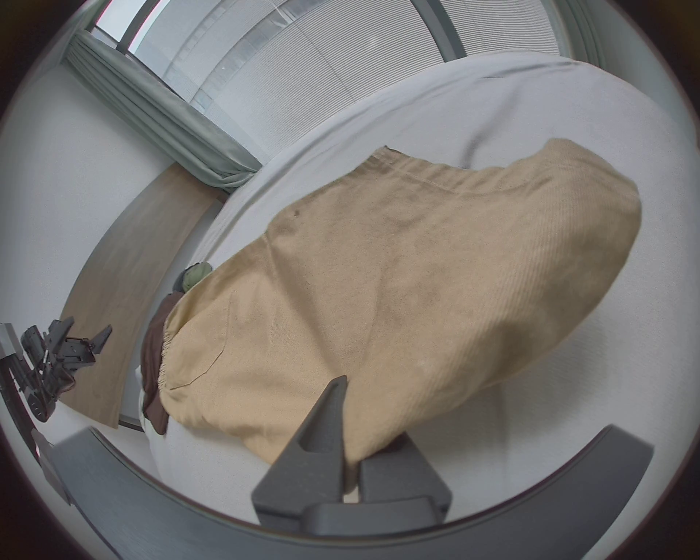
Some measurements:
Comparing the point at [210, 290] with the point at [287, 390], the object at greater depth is the point at [210, 290].
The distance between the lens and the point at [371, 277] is 0.127m.
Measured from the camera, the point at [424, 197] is 0.135m away.
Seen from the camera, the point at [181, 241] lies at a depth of 0.821m.
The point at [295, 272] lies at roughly 0.162m from the camera.
